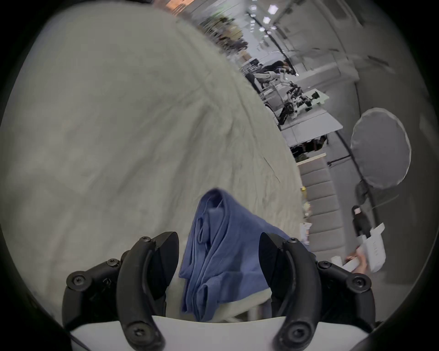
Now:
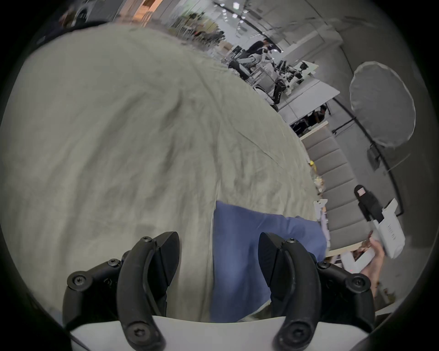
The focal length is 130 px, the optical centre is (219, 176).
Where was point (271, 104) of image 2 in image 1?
[277, 124]
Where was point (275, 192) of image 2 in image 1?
[278, 210]
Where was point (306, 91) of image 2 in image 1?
[311, 118]
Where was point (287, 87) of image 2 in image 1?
[295, 111]
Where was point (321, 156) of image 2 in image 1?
[312, 184]
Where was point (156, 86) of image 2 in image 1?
[212, 98]
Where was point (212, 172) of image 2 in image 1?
[249, 189]
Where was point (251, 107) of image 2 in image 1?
[267, 131]
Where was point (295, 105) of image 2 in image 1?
[298, 130]
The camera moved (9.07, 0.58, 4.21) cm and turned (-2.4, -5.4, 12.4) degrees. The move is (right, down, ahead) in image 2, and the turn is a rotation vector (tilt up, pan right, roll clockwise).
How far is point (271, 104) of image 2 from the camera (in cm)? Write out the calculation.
Same point in image 1: (277, 124)
Lens distortion: too large to triangulate
Depth by eye ≈ 232.8 cm
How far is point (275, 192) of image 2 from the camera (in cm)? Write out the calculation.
Same point in image 1: (278, 210)
Lens distortion: too large to triangulate
Depth by eye ≈ 30.5 cm
